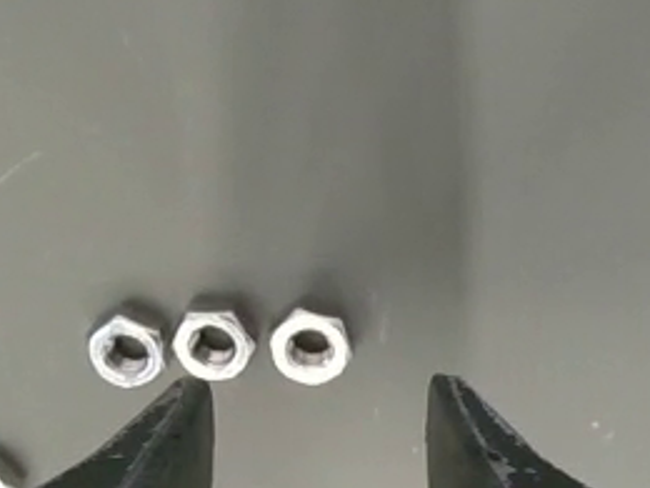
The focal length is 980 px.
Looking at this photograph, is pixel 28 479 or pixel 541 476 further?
pixel 28 479

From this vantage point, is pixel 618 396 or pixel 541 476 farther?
pixel 618 396

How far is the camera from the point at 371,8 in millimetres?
150

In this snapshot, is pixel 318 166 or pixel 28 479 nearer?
pixel 318 166

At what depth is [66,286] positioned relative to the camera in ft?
0.574

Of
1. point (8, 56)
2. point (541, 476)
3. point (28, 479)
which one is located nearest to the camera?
point (541, 476)

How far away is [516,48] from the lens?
150 mm

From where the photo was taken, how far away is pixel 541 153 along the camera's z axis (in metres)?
0.156

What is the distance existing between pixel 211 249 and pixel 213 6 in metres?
0.041

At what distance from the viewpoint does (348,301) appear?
0.560ft

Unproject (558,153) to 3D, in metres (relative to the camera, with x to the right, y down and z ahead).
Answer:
(0.037, -0.014, 0.156)

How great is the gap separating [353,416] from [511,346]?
0.032 meters

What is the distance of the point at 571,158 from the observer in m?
0.156

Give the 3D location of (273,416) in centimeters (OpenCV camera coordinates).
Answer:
(-0.9, 3.2, 18.1)

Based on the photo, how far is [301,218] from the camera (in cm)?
16.5

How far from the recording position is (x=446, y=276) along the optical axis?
16.7 cm

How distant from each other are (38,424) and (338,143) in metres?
0.081

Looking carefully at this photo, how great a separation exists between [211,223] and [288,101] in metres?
0.026

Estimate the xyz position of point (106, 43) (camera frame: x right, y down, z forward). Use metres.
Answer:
(-0.035, -0.032, 0.157)

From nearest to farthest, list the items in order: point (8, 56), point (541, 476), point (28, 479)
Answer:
point (541, 476) < point (8, 56) < point (28, 479)

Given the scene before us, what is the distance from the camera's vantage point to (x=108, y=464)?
105 mm

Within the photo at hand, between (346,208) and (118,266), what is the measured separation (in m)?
0.042

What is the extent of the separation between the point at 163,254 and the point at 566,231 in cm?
6.8
